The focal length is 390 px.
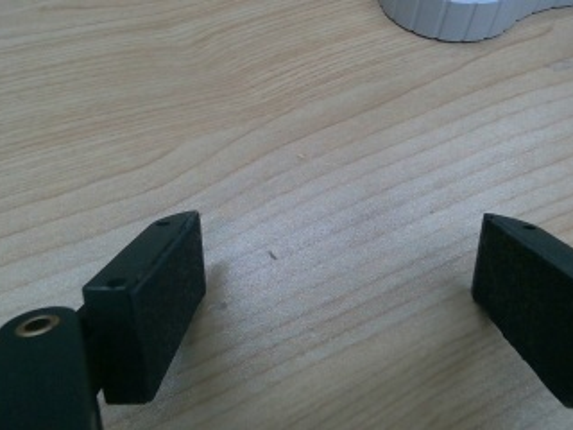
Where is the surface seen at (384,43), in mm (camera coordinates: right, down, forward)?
(39, -69, 155)

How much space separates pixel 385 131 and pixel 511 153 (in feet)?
0.14

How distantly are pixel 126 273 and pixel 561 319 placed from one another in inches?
2.83

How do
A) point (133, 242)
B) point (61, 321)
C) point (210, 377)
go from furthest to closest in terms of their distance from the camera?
point (210, 377)
point (133, 242)
point (61, 321)

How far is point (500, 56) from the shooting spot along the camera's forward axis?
5.88 inches

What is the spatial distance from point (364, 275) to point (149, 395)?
0.07 metres

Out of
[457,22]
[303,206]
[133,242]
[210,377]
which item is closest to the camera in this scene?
[133,242]

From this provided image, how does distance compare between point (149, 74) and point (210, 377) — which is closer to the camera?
point (210, 377)

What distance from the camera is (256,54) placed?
0.503 ft

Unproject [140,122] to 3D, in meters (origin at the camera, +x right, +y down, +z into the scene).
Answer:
(-0.051, -0.032, 0.138)

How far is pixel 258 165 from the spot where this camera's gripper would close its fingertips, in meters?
0.04

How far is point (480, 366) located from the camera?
97 millimetres

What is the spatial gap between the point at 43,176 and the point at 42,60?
58 mm

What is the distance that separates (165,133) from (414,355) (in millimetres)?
105

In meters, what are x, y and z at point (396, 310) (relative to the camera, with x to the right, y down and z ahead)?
(0.030, 0.026, 0.105)

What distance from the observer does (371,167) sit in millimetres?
126

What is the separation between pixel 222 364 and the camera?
10.0 cm

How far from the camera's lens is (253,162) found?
0.13 meters

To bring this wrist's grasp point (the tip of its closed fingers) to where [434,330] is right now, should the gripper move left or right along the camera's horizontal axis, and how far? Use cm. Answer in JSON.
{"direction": "right", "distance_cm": 2.5}

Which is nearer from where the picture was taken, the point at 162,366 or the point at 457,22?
the point at 162,366

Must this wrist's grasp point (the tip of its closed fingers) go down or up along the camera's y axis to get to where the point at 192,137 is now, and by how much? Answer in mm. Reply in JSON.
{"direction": "up", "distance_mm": 34}

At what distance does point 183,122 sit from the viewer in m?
0.14

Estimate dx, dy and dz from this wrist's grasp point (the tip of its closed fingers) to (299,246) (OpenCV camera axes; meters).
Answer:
(-0.010, 0.002, 0.001)

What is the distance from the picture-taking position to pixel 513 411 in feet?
0.30

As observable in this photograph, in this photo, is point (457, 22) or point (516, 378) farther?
point (457, 22)

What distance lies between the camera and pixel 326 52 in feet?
0.50

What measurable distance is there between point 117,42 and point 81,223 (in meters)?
0.08
